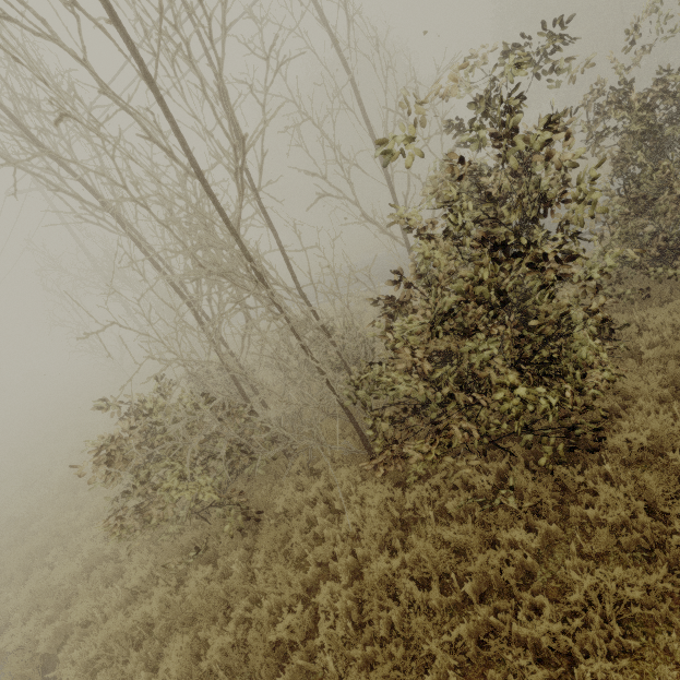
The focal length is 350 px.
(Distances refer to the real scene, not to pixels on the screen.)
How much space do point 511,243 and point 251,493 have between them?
296 inches

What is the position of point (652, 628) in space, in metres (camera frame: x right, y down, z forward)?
(3.34, 3.08, 3.73)

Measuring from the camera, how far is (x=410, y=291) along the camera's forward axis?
222 inches

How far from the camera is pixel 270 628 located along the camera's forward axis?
5.33 meters

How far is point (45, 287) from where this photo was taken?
19.4 metres

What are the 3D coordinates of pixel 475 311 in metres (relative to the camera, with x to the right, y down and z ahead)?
(1.67, -0.35, 4.29)

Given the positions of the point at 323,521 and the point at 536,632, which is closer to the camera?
the point at 536,632

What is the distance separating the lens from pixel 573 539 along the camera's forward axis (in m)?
4.76

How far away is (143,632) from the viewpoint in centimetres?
617

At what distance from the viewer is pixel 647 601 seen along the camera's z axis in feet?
12.6

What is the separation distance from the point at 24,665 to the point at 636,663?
971 cm

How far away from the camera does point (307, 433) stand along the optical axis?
29.5ft

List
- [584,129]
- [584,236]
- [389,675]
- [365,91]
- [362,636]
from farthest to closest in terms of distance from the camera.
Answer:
1. [365,91]
2. [584,236]
3. [584,129]
4. [362,636]
5. [389,675]

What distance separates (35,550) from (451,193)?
13.8m

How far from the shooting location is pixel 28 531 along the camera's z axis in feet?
37.4

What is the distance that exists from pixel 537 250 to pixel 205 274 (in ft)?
10.2

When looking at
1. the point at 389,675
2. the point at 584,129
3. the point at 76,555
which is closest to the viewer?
the point at 389,675

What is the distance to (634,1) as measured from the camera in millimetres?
23721

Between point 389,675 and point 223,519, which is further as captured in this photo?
point 223,519

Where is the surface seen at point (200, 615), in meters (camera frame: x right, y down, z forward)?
(-2.45, 4.82, 6.15)

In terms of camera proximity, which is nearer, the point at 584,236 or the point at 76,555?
the point at 76,555
